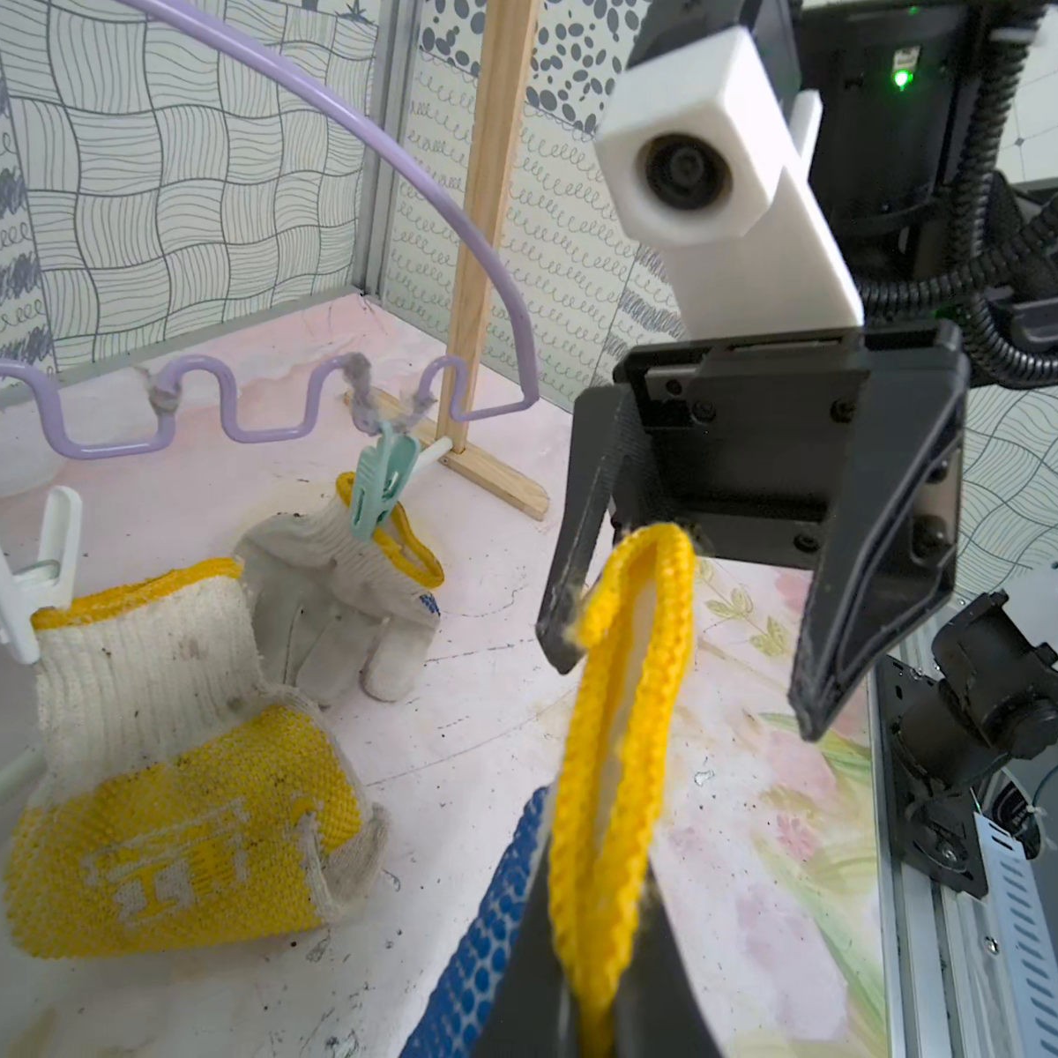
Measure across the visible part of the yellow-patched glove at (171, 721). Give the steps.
Real size ≈ 14.1 cm
Edge pixels: (149, 581), (208, 944)
Size in pixels = √((208 − 149)² + (944 − 581)²) = 368 px
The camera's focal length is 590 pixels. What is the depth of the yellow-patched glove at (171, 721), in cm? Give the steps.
Depth = focal length × real size / size in pixels = 590 × 14.1 / 368 = 22.6 cm
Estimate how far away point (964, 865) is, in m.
0.42
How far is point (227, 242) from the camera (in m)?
0.60
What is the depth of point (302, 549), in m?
0.34
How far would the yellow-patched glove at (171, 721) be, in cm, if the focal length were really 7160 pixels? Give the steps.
Depth = focal length × real size / size in pixels = 7160 × 14.1 / 368 = 274.3 cm
